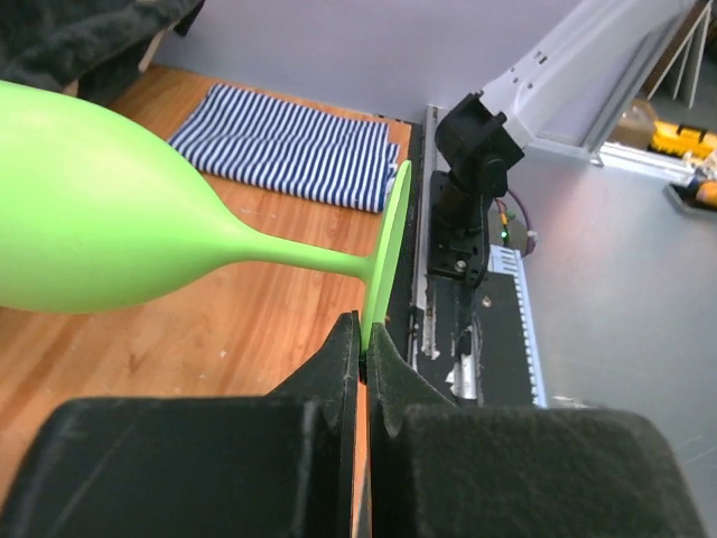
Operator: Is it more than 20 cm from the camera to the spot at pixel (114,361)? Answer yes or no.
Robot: yes
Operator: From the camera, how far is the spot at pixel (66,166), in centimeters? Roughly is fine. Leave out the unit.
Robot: 13
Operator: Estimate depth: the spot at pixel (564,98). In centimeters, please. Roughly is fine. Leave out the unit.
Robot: 42
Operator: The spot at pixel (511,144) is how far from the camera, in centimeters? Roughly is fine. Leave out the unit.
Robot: 44
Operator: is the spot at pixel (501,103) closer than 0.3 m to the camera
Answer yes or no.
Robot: no
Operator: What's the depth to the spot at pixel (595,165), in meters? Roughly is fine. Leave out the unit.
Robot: 0.74
